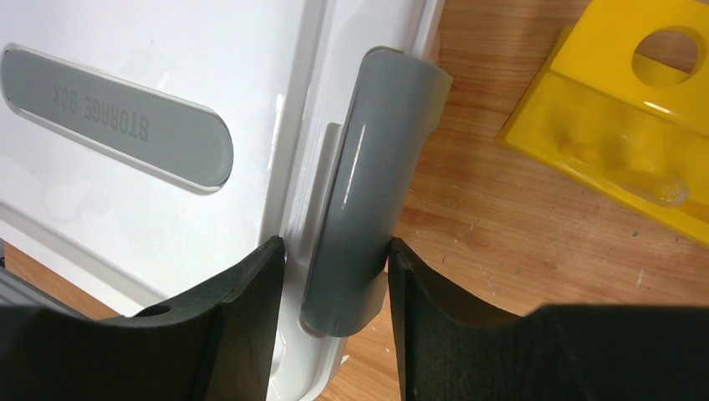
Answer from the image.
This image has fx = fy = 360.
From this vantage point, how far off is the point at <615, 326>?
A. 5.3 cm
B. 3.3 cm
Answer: B
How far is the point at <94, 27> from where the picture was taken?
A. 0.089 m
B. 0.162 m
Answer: B
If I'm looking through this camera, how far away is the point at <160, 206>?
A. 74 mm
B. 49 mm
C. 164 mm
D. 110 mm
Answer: C
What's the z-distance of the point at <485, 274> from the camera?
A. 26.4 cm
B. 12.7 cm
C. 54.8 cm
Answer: A
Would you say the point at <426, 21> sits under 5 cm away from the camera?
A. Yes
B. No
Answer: B
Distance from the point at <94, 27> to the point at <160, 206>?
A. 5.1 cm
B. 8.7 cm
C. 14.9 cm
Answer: B
